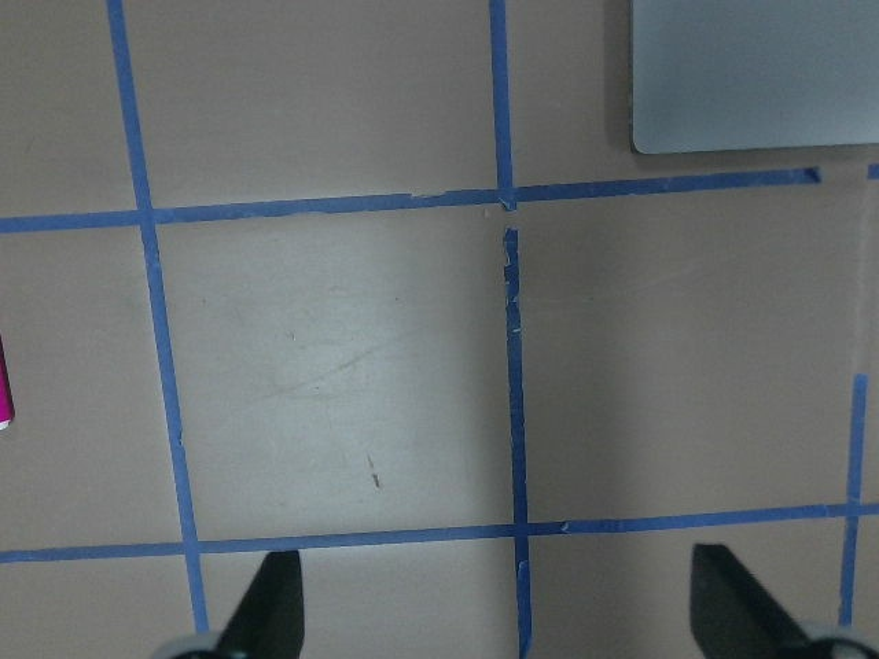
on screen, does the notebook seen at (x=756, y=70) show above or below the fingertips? above
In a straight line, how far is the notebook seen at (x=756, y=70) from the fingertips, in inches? 14.7
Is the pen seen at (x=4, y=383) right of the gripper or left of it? left
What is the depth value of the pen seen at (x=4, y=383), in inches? 17.3
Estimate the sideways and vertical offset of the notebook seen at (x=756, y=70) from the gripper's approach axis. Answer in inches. 7.2 to the right, then 7.6 up
